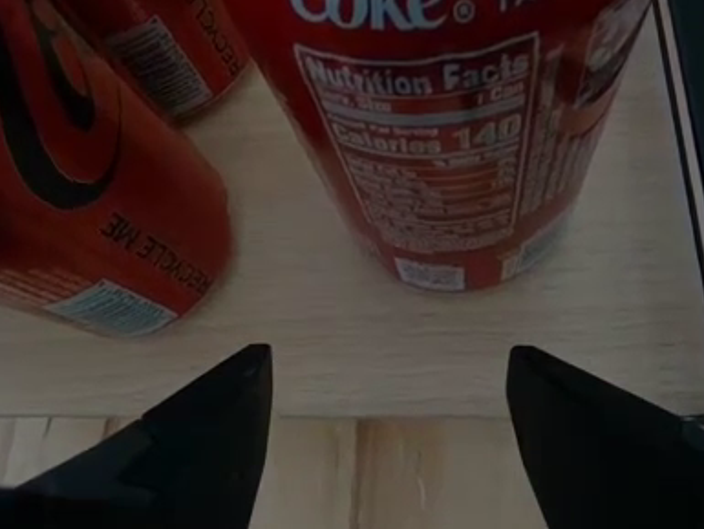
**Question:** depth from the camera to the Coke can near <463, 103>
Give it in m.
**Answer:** 0.079

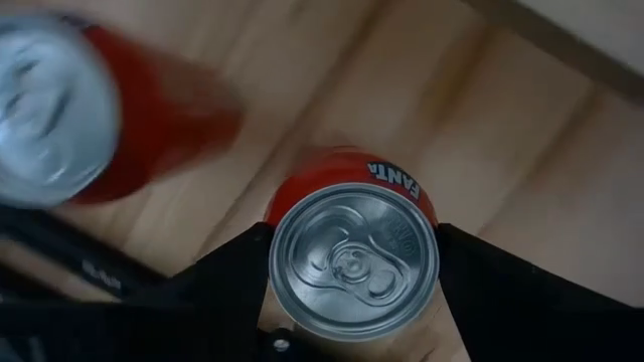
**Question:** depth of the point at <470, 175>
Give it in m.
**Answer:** 0.217

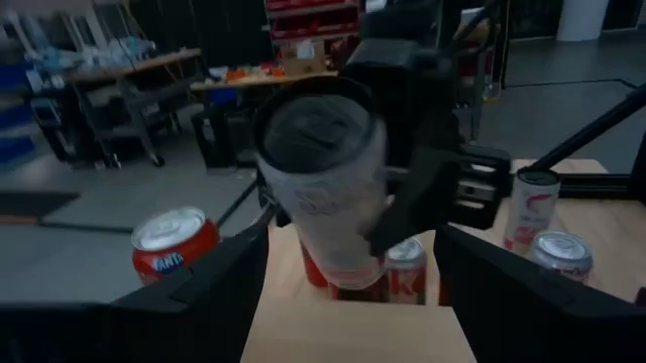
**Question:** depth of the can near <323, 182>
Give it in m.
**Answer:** 0.159

